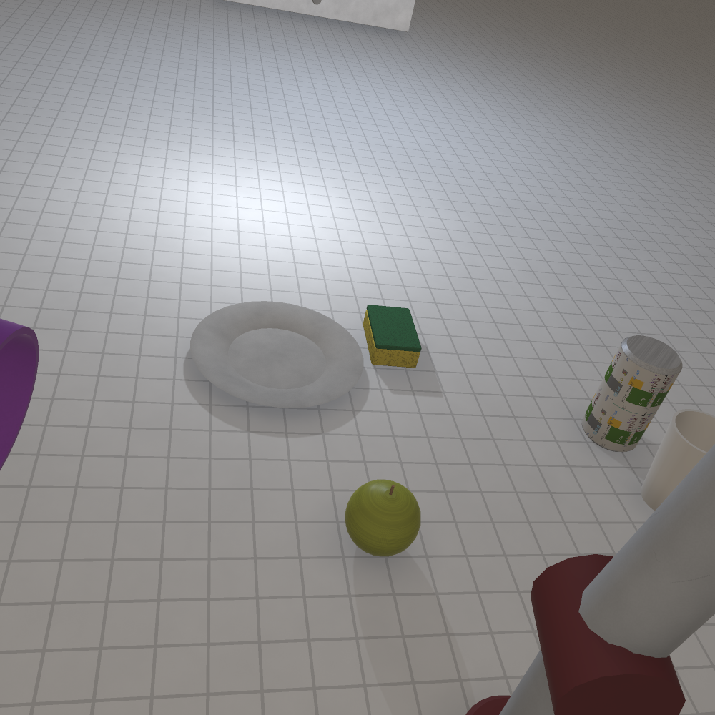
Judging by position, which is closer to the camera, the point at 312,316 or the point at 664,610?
the point at 664,610

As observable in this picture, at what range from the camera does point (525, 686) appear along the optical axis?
1.401ft

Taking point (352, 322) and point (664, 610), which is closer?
point (664, 610)

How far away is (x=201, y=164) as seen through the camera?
120.2cm

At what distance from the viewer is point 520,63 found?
7.384ft

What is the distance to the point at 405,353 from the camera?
2.764ft

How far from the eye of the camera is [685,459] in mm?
691

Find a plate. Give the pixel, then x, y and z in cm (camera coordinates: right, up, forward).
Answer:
(277,354), at (-9.3, 0.4, 82.4)

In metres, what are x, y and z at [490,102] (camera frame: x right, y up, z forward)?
(0.342, 0.658, 1.838)

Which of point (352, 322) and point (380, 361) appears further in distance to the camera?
point (352, 322)

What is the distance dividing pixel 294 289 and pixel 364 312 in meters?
0.099

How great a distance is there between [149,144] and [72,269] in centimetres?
42.7

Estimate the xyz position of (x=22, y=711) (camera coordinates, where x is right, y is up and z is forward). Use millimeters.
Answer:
(-222, -235, 472)

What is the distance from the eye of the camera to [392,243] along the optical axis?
110.9 cm

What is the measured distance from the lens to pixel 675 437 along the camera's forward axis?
69.6 centimetres

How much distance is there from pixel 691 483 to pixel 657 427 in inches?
22.57

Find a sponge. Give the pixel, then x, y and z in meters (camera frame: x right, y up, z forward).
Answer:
(391, 336), at (0.041, 0.025, 0.849)

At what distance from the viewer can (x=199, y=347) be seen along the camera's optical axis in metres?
0.790

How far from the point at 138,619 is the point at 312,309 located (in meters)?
0.450
